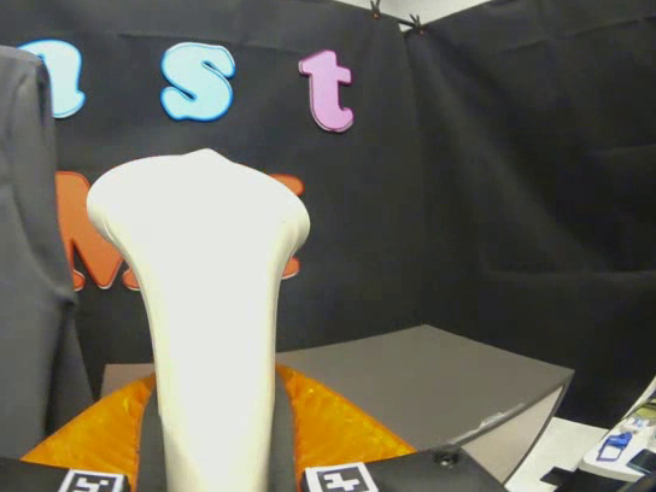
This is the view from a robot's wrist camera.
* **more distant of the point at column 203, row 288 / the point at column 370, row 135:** The point at column 370, row 135
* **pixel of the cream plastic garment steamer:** column 209, row 339
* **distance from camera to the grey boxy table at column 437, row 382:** 0.495 meters
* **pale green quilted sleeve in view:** NO
